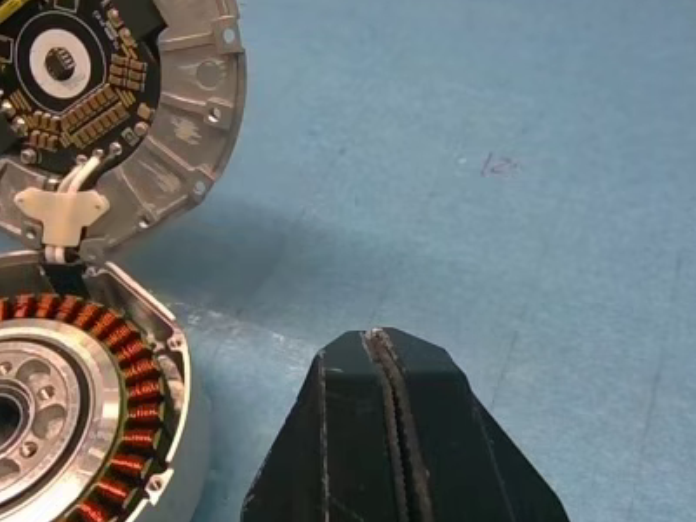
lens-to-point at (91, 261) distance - 16.6 cm
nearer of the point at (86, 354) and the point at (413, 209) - The point at (86, 354)
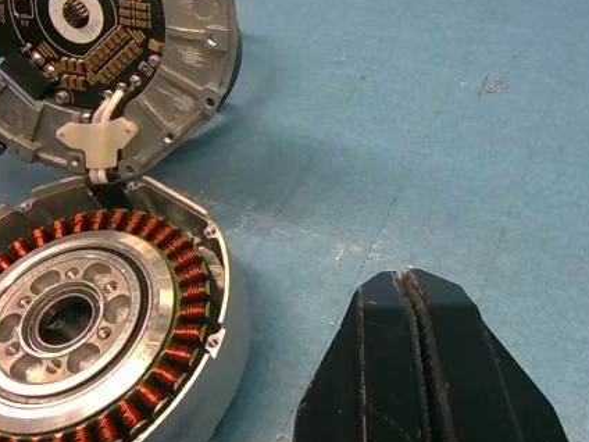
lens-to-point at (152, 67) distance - 17.1 cm
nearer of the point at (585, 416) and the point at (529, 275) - The point at (585, 416)
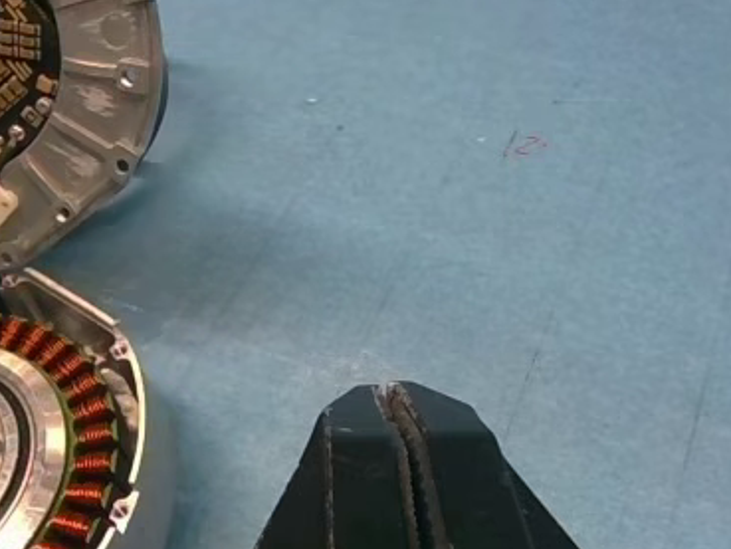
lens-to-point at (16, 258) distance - 16.5 cm
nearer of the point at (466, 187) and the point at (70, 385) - The point at (70, 385)
